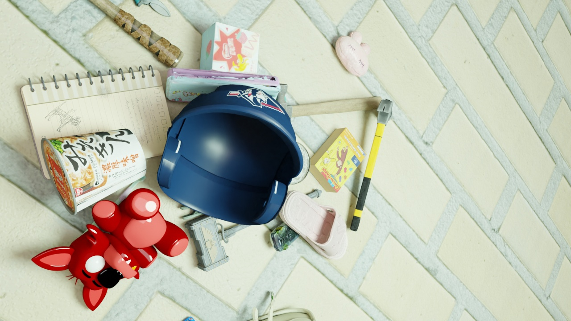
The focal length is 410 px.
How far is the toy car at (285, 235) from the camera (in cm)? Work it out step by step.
Opposite edges: (274, 249), (293, 230)
Real size: about 5.8 cm
Size in the image = sqrt((293 - 274)^2 + (249 - 230)^2) = 27 px
Depth = focal length * real size / size in the image = 410 * 5.8 / 27 = 88.1 cm
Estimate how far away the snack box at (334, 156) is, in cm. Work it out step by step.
Opposite edges: (354, 138), (318, 181)
Real size: about 13.3 cm
Size in the image = sqrt((354 - 318)^2 + (181 - 138)^2) = 56 px
Depth = focal length * real size / size in the image = 410 * 13.3 / 56 = 97.4 cm
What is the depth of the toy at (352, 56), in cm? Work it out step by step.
Opposite edges: (355, 30), (355, 76)
Real size: about 11.0 cm
Size in the image = 76 - 30 = 46 px
Depth = focal length * real size / size in the image = 410 * 11.0 / 46 = 98.0 cm
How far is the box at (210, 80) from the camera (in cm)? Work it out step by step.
Opposite edges: (165, 86), (280, 86)
Real size: about 21.9 cm
Size in the image = 280 - 165 = 115 px
Depth = focal length * real size / size in the image = 410 * 21.9 / 115 = 78.1 cm
